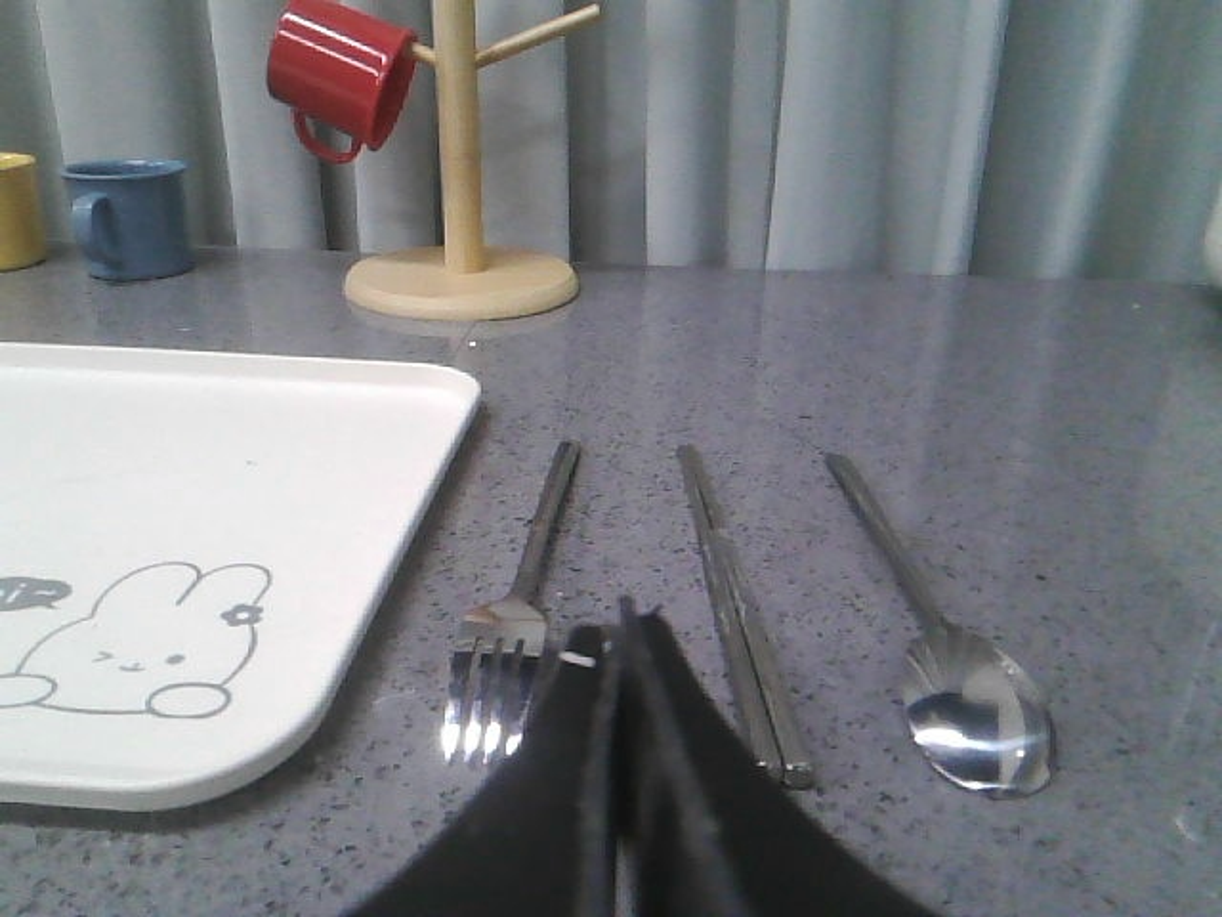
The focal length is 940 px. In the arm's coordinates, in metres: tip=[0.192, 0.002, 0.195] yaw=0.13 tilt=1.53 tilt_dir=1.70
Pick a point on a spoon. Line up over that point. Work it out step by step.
Spoon: pixel (946, 640)
Spot straight below the gripper: below the picture
Gap right in the picture: about 0.092 m
Gap up in the picture: about 0.136 m
Picture right, in the arm's axes = (cos(yaw), sin(yaw)) = (cos(0.13), sin(0.13)) = (0.992, 0.130)
Picture up, in the arm's axes = (-sin(yaw), cos(yaw)) = (-0.130, 0.992)
Move = gap right * picture right + gap up * picture up = 0.092 * (0.992, 0.130) + 0.136 * (-0.130, 0.992) = (0.074, 0.147) m
Goal = tip + move = (0.192, 0.002) + (0.074, 0.147) = (0.266, 0.149) m
Length of the move = sqrt(0.074^2 + 0.147^2) = 0.165 m
Lined up to begin with (within 0.02 m)? 0.165 >= 0.02, so no
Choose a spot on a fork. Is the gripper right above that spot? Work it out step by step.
Fork: pixel (518, 612)
Spot straight below the gripper: below the picture
Gap right in the picture: about -0.032 m
Gap up in the picture: about 0.135 m
Picture right, in the arm's axes = (cos(yaw), sin(yaw)) = (cos(0.13), sin(0.13)) = (0.992, 0.130)
Picture up, in the arm's axes = (-sin(yaw), cos(yaw)) = (-0.130, 0.992)
Move = gap right * picture right + gap up * picture up = -0.032 * (0.992, 0.130) + 0.135 * (-0.130, 0.992) = (-0.049, 0.130) m
Goal = tip + move = (0.192, 0.002) + (-0.049, 0.130) = (0.143, 0.132) m
Length of the move = sqrt((-0.049)^2 + 0.130^2) = 0.139 m
Lined up (within 0.02 m)? 0.139 >= 0.02, so no
